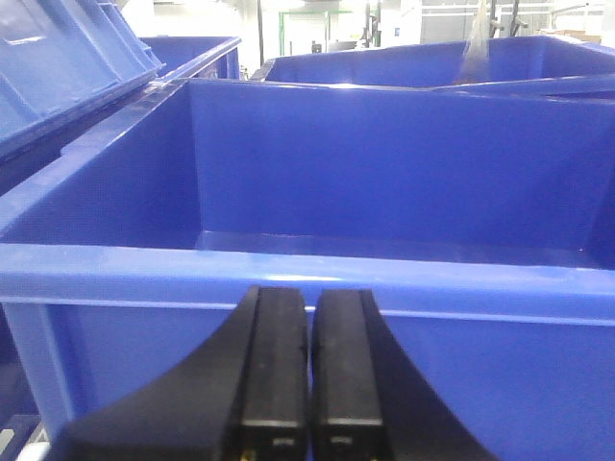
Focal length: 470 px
I want to know how far point (339, 307) is from the camera.
[A] 0.063 m
[B] 0.110 m
-> B
What's the z-distance of point (179, 428) from the camera?
[A] 0.030 m
[B] 0.015 m
[C] 0.062 m
-> C
Tell me the distance from the viewpoint to point (85, 333).
[A] 0.062 m
[B] 0.306 m
[C] 0.106 m
[D] 0.180 m
-> D
What's the depth of point (498, 358) in this frame?
[A] 0.181 m
[B] 0.325 m
-> A
what is distance of point (131, 191) to the camera
[A] 0.316 m
[B] 0.611 m
-> A
